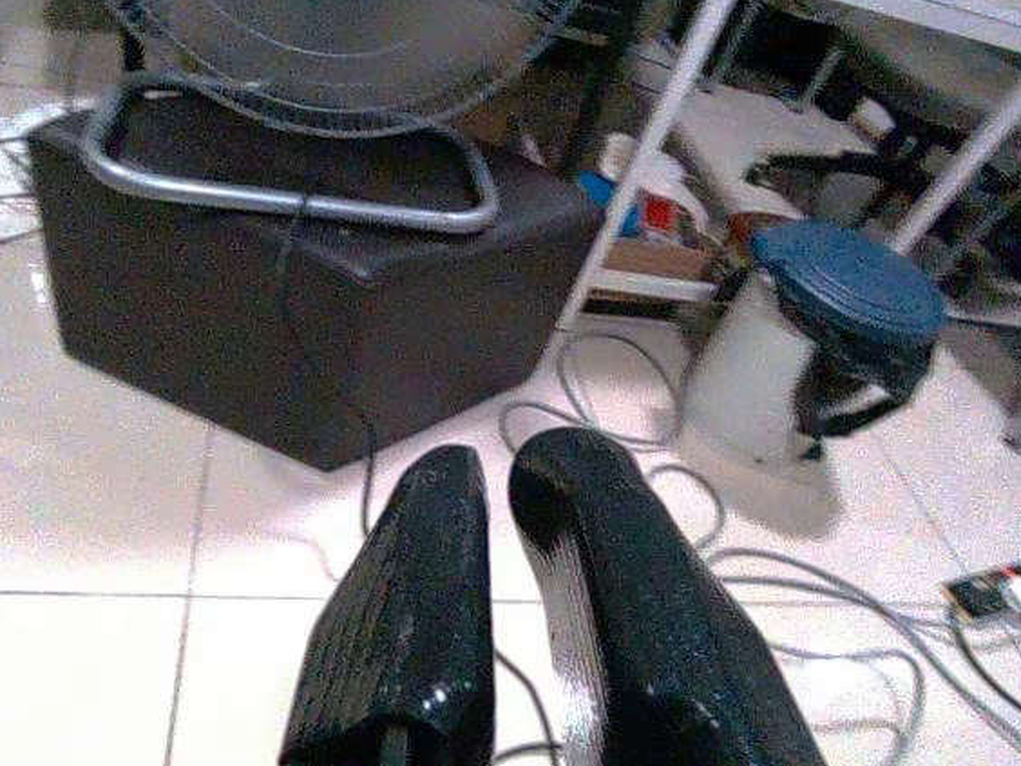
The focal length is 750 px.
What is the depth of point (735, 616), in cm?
6.6
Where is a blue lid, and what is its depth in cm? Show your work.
Location: (849, 283)
Edges: (752, 247), (943, 314)
Size in pixels = sqrt((943 - 752)^2 + (314 - 247)^2) = 202 px
True size: about 25.4 cm
Distance from the camera = focal length * true size / size in pixels = 750 * 25.4 / 202 = 94.3 cm
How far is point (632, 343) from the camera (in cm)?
128.3
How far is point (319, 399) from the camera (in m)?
0.838
